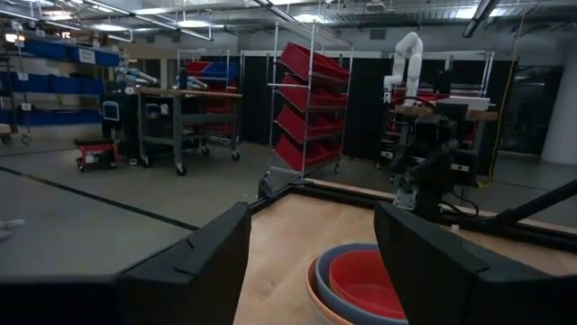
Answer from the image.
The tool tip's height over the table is 22.9 centimeters.
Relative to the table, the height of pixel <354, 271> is 6.1 centimeters.
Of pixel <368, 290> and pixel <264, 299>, pixel <264, 299> is lower.
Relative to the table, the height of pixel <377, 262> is 7.0 centimeters.
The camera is 27.2 centimeters above the table.
